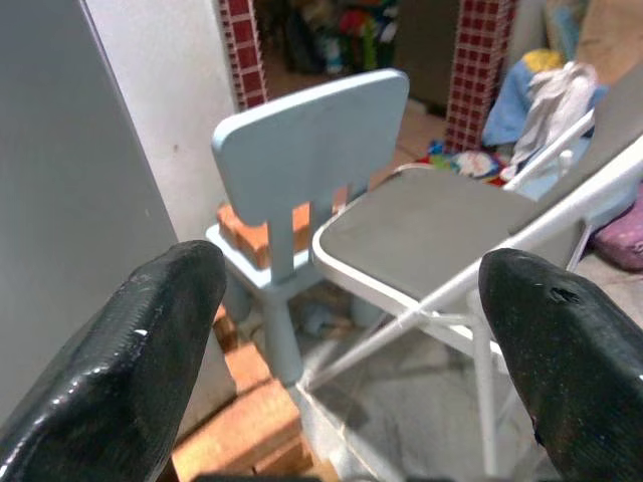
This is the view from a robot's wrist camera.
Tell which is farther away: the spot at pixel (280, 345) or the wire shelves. I'd need a view that shows the wire shelves, and this one doesn't.
